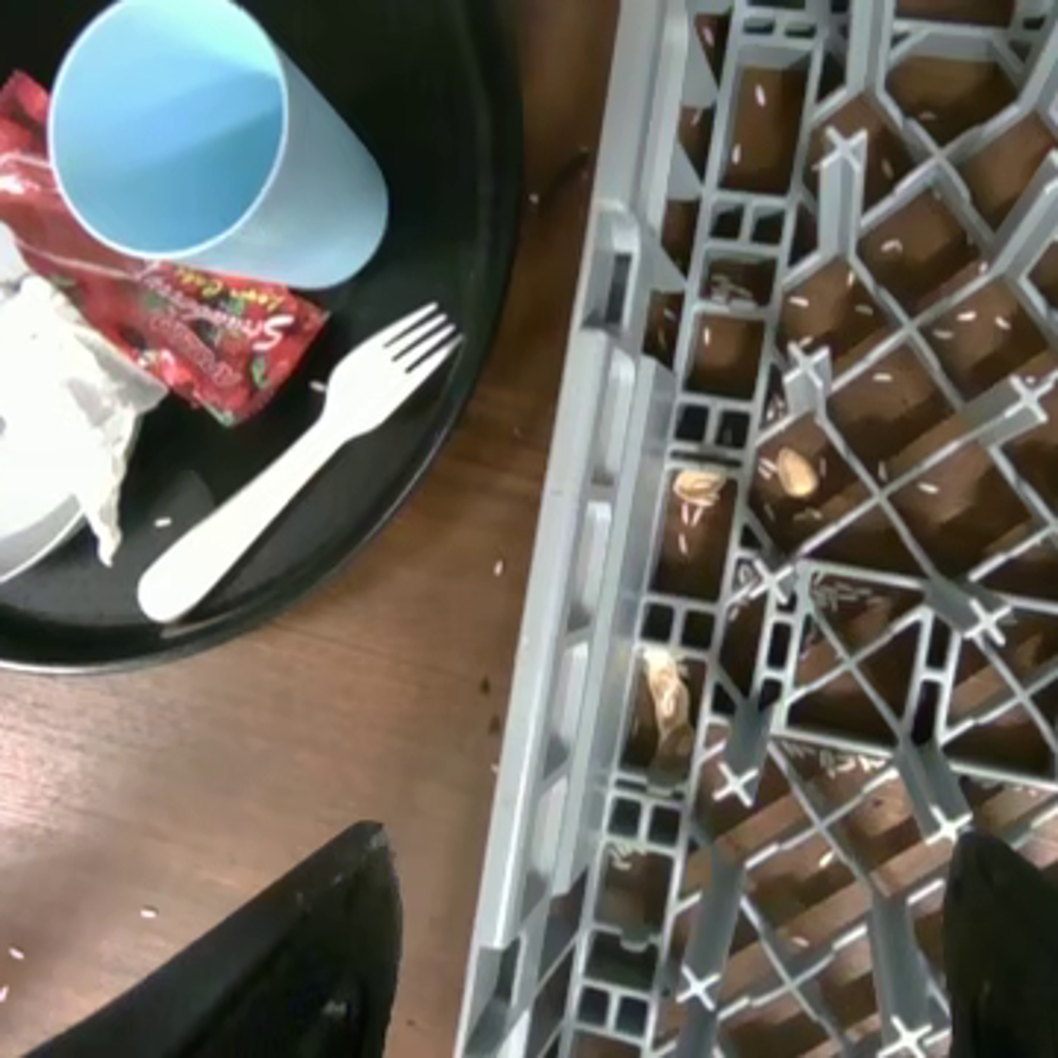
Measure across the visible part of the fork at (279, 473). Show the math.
Real span ~ 16.1 cm
Edges: (143, 610), (440, 313)
Span in the image = sqrt((440 - 143)**2 + (610 - 313)**2) = 420 px
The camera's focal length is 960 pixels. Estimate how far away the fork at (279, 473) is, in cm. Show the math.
Distance = focal length * real span / span in the image = 960 * 16.1 / 420 = 36.8 cm
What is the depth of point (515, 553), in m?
0.346
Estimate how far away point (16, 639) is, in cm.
36.8
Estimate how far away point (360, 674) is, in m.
0.357
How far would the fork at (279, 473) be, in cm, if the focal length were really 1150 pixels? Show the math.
Distance = focal length * real span / span in the image = 1150 * 16.1 / 420 = 44.1 cm
